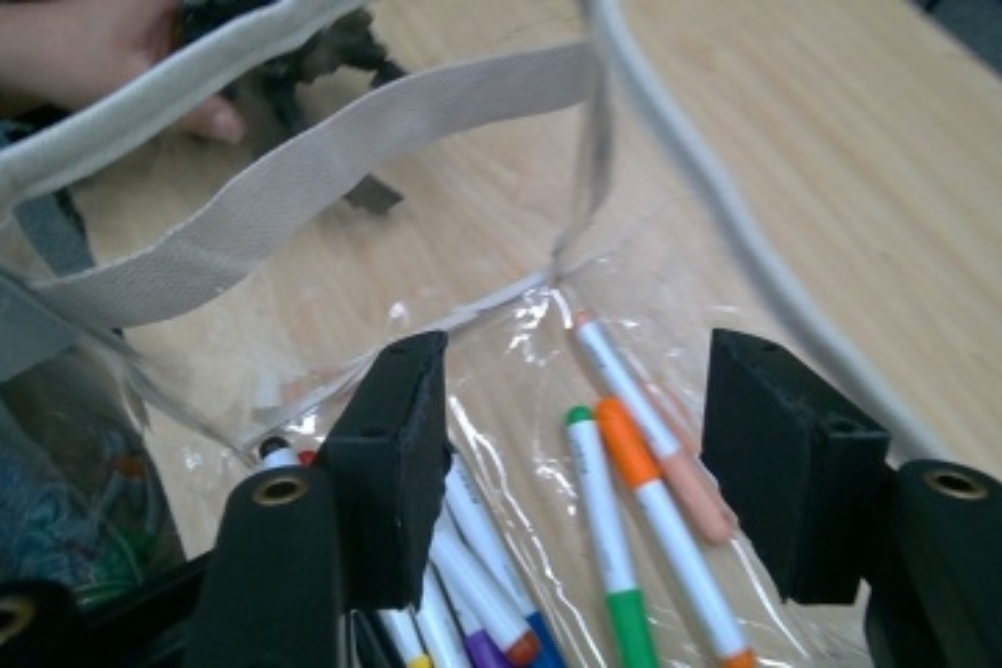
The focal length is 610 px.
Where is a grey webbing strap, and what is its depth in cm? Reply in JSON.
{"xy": [299, 173], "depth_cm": 18.9}
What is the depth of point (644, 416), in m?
0.301
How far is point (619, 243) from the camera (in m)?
0.363
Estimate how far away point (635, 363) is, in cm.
33.0
